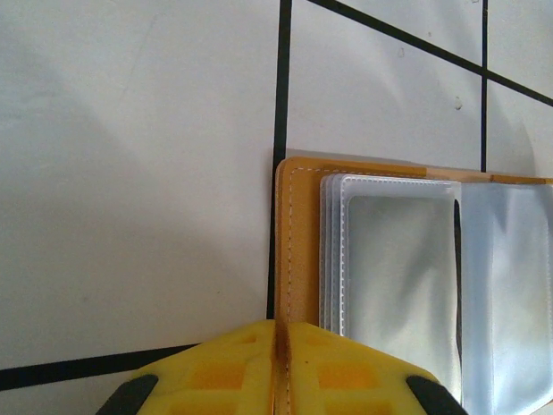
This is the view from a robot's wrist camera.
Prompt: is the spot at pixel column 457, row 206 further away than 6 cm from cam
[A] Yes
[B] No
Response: [A] Yes

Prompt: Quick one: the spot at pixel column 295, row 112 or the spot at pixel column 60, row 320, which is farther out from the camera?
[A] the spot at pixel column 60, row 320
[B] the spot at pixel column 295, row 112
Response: [B] the spot at pixel column 295, row 112

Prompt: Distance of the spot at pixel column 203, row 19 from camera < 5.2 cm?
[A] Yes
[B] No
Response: [B] No

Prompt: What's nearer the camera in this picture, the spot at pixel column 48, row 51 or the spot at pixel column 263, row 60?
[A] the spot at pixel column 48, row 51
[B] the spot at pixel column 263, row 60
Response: [A] the spot at pixel column 48, row 51

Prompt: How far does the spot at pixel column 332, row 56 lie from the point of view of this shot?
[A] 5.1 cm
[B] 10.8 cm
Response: [B] 10.8 cm

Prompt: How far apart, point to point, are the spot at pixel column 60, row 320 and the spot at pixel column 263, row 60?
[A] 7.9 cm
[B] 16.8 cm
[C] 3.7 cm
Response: [A] 7.9 cm

